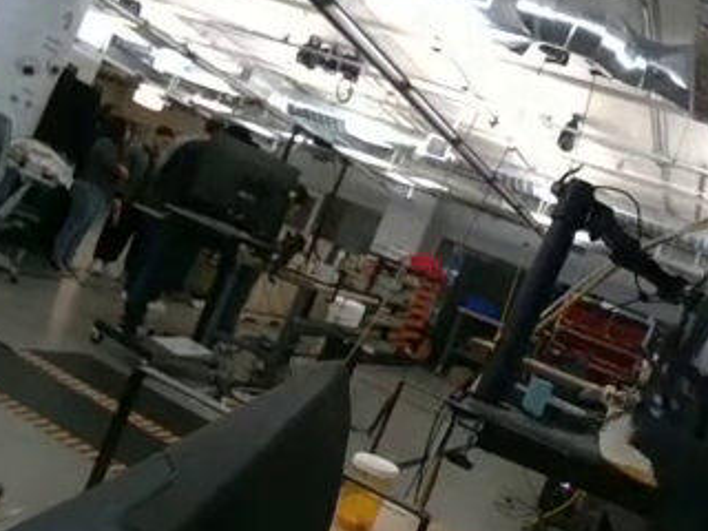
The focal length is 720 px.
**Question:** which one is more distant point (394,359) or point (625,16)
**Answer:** point (394,359)

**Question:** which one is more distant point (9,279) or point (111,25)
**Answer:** point (111,25)

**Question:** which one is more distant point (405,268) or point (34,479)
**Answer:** point (405,268)

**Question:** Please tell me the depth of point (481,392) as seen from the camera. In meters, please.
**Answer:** roughly 1.10 meters

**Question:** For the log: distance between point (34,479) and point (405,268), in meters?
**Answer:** roughly 2.80 meters

